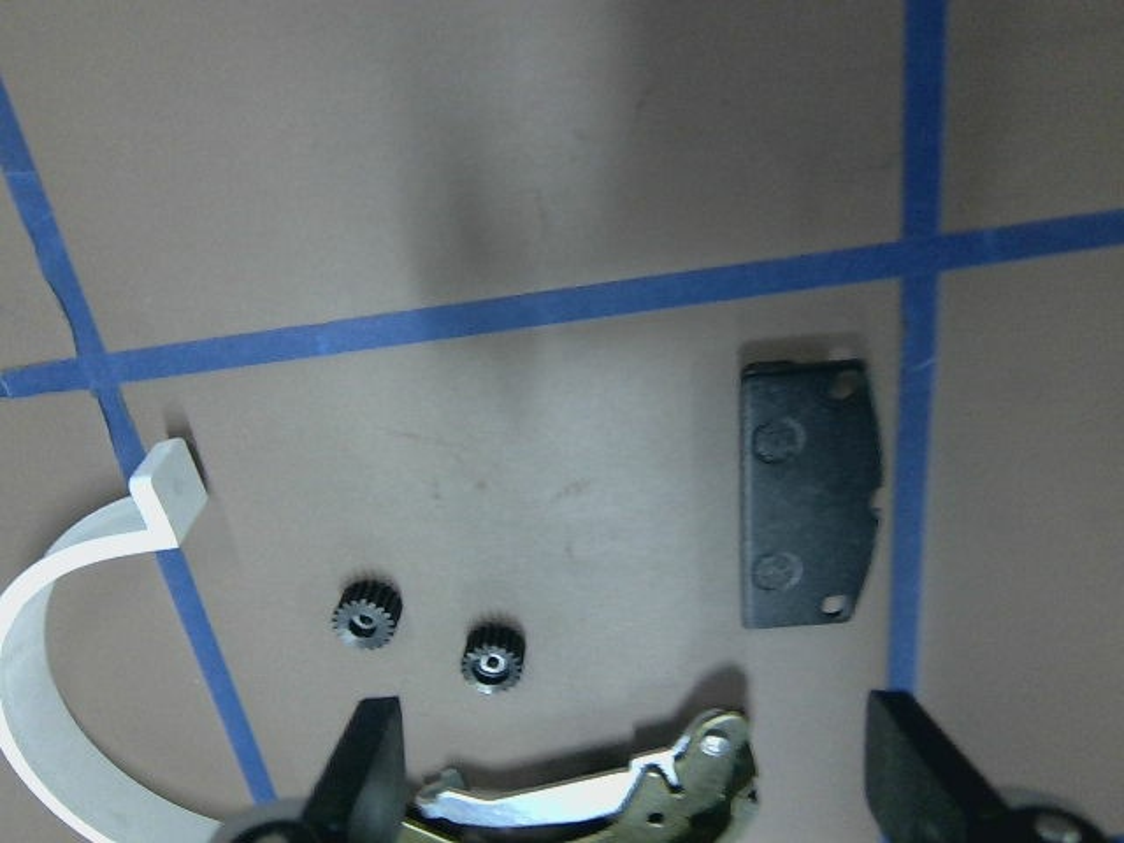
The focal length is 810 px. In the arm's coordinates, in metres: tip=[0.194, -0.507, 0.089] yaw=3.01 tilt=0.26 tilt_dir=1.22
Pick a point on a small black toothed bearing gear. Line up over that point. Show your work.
Small black toothed bearing gear: pixel (494, 657)
Going straight down, the gripper lands at: (625, 490)
Offset right in the image ≈ -0.044 m
Offset up in the image ≈ -0.062 m
Image right, in the arm's axes = (cos(yaw), sin(yaw)) = (cos(3.01), sin(3.01)) = (-0.991, 0.131)
Image up, in the arm's axes = (-sin(yaw), cos(yaw)) = (-0.131, -0.991)
Move = offset right · image right + offset up · image up = -0.044 · (-0.991, 0.131) + (-0.062) · (-0.131, -0.991) = (0.052, 0.056) m
Target = tip + move = (0.194, -0.507) + (0.052, 0.056) = (0.246, -0.451) m
Distance to move = √(0.052² + 0.056²) = 0.076 m
Lined up already (within 0.02 m)? 0.076 ≥ 0.02, so no
